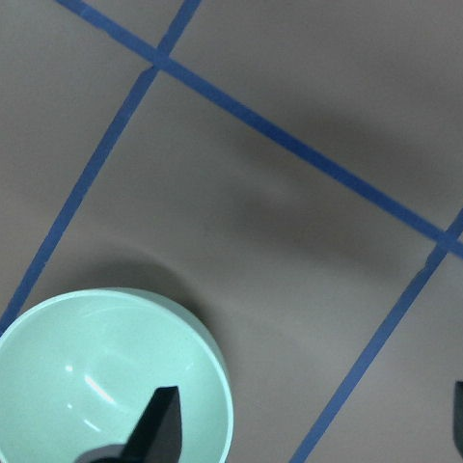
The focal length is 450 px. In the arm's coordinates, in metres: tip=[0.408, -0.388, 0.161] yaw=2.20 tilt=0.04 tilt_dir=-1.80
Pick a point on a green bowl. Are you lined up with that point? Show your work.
Green bowl: pixel (74, 373)
Going straight down, the gripper lands at: (305, 297)
Offset right in the picture ≈ -0.162 m
Offset up in the picture ≈ -0.049 m
Picture right, in the arm's axes = (cos(yaw), sin(yaw)) = (cos(2.20), sin(2.20)) = (-0.589, 0.808)
Picture up, in the arm's axes = (-sin(yaw), cos(yaw)) = (-0.808, -0.589)
Move = offset right × picture right + offset up × picture up = -0.162 × (-0.589, 0.808) + (-0.049) × (-0.808, -0.589) = (0.135, -0.102) m
New position = tip + move = (0.408, -0.388) + (0.135, -0.102) = (0.543, -0.490) m
Length of the move = √(0.135² + (-0.102)²) = 0.169 m
Lined up (within 0.02 m)? 0.169 ≥ 0.02, so no
